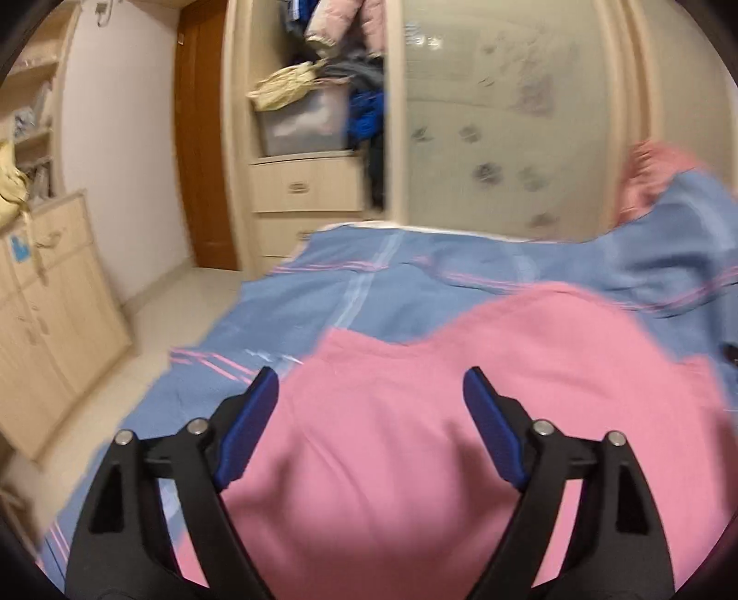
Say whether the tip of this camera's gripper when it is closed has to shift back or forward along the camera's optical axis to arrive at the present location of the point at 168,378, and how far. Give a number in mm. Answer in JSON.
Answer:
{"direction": "forward", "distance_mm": 135}

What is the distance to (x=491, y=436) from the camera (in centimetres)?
8.2

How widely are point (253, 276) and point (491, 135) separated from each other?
3.316 ft

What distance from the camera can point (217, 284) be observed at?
157.0 cm

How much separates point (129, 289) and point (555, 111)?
2.146 metres

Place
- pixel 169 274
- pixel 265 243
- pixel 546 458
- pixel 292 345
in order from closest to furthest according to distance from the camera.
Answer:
pixel 546 458
pixel 292 345
pixel 265 243
pixel 169 274

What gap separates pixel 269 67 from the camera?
2.752 ft

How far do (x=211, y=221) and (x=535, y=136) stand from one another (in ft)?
5.816

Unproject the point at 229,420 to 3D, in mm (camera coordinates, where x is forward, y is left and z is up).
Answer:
(75, 44, -39)

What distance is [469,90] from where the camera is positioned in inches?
25.62

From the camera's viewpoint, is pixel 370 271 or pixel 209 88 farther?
pixel 209 88

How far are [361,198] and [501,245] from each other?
19.43 inches

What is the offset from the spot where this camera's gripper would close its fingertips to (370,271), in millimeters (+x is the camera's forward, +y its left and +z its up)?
(362, -2, 76)

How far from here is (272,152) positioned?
91.8cm

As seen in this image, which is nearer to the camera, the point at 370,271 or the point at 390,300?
the point at 390,300

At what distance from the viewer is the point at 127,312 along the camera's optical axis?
1.199 metres

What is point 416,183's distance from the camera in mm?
826

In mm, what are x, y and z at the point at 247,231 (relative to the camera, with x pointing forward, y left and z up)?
(1008, 471, 242)

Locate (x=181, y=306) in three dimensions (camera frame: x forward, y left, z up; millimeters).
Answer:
(1347, 1062, -64)

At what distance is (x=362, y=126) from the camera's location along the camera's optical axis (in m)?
0.778

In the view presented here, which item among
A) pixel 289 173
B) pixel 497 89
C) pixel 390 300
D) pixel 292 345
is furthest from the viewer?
pixel 289 173

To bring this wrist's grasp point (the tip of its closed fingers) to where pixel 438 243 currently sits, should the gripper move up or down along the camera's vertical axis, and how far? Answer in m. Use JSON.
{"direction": "up", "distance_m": 0.146}

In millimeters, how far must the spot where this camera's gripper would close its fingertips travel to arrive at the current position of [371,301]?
278

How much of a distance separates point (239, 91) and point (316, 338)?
963 millimetres

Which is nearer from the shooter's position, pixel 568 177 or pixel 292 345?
pixel 292 345

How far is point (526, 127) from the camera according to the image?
669mm

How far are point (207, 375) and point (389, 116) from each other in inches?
31.79
